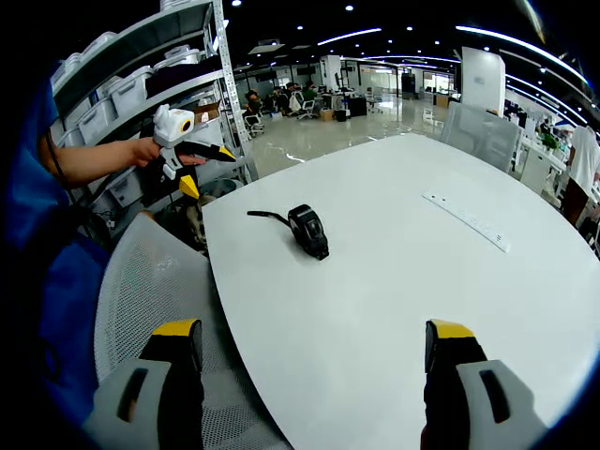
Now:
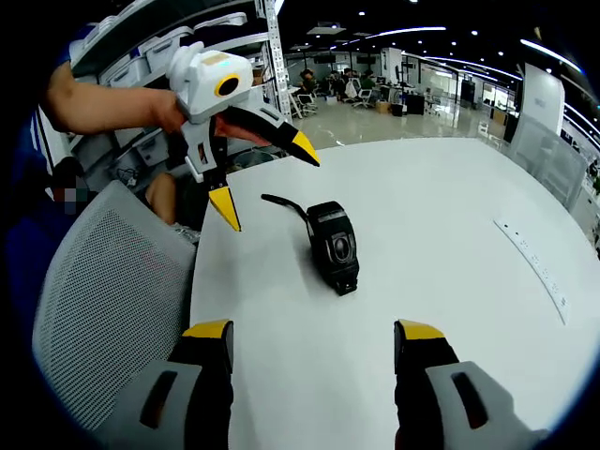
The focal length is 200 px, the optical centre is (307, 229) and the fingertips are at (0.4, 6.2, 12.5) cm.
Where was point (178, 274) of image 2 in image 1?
[200, 277]
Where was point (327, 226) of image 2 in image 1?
[303, 218]
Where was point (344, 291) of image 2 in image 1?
[322, 257]
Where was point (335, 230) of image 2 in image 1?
[308, 219]
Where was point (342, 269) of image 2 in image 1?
[317, 242]
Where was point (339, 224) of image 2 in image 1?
[310, 215]
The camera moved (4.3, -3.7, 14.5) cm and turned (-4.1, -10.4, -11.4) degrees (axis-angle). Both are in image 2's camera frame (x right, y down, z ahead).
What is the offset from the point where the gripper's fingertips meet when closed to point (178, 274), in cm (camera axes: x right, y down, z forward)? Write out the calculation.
Same point in image 1: (200, 277)
Lens distortion: too large to triangulate
Estimated depth ≈ 27.7 cm
Right of the camera ≈ -21.5 cm
Down from the camera ≈ 7.4 cm
From the fingertips = (right, down, depth) − fingertips = (-21.5, 7.4, 27.7) − (0.4, 6.2, 12.5) = (-21.9, 1.2, 15.2) cm
Between the fingers? no
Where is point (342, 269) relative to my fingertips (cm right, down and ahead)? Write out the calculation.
Same point in image 1: (317, 242)
Lens distortion: small
With the camera's turn undone = (317, 242) rotated by (4.1, 10.4, 11.4) degrees = (352, 233)
Disparity in y = 233 − 269 = -36 px
Pixels from centre = 233 − 229 = 4 px
Depth = (focal length × move down − pixels from centre × move ahead) ÷ disparity = (200 × (-3.7) − 4 × 14.5) ÷ (-36) = (-740 − 58) ÷ (-36) = -798 ÷ (-36) = 22.2 cm
Right of the camera = (x − centre x) × depth ÷ focal length = (342 − 307) × 22.2 ÷ 200 = 3.9 cm
Down from the camera = (y − centre y) × depth ÷ focal length = (269 − 229) × 22.2 ÷ 200 = 4.4 cm
From the fingertips = (right, down, depth) − fingertips = (3.9, 4.4, 22.2) − (0.4, 6.2, 12.5) = (3.5, -1.8, 9.7) cm
Between the fingers? no
